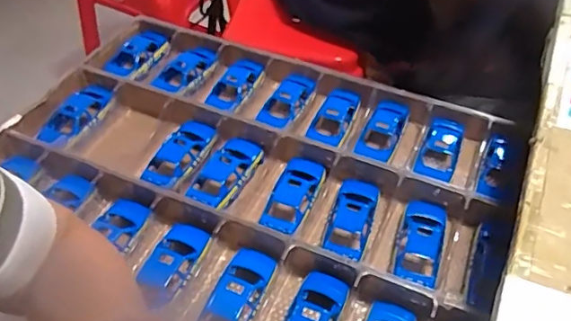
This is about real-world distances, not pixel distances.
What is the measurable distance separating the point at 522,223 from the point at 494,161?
0.954ft

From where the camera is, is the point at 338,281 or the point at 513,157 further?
the point at 513,157

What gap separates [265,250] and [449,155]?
11.01 inches

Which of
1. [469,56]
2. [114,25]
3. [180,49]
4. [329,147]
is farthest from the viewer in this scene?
[114,25]

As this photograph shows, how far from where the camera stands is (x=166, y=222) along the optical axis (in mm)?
617

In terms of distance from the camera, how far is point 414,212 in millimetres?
616

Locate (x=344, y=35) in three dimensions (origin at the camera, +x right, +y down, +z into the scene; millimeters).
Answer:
(116, -244, 1053)

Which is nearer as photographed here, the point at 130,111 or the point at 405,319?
the point at 405,319

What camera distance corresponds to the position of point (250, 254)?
0.58m

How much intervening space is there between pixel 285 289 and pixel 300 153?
0.19 meters

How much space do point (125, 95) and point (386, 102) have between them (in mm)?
366

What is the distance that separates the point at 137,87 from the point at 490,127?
0.48 meters

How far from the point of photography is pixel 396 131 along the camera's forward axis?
0.72 metres

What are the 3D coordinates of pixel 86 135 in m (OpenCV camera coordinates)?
(-0.267, -0.033, 0.713)

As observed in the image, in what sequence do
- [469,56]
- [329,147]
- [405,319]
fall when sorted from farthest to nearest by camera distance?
[469,56] → [329,147] → [405,319]

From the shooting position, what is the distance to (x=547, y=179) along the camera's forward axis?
0.44 m

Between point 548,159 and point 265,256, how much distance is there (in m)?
0.30

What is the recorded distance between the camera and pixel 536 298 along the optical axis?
0.36 meters

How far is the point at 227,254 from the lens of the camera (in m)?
0.60

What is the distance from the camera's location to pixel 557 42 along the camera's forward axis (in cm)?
59.1

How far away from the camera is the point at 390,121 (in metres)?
0.72

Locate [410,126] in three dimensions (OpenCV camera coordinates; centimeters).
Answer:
(17.7, -4.8, 74.6)

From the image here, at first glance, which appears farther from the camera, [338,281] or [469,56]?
[469,56]
